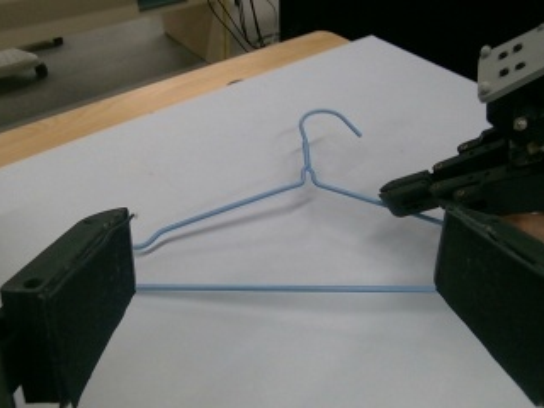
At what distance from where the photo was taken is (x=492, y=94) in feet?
0.65

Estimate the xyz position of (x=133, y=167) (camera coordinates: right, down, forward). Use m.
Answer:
(-0.139, -0.037, 0.360)

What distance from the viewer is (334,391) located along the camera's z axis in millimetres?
232

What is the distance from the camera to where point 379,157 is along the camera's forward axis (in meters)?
0.40

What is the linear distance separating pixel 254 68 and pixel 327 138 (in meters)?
0.20

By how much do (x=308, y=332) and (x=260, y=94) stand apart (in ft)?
1.03

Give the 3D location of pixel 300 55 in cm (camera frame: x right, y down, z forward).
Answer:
(4.3, -23.5, 58.6)

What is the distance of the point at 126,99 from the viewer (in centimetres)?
48.0

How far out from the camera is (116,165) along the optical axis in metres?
0.36

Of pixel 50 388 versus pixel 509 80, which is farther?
pixel 509 80

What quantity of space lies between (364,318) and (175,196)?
192 mm

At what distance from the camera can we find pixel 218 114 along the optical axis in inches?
17.05

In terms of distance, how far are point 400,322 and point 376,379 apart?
0.155 feet

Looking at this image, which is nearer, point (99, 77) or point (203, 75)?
point (203, 75)

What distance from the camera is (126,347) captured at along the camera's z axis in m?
0.24

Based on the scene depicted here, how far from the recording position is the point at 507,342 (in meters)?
0.08

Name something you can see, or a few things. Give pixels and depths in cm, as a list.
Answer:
- long bottom bar (286,288): 27.9 cm

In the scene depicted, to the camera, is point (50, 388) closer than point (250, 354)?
Yes
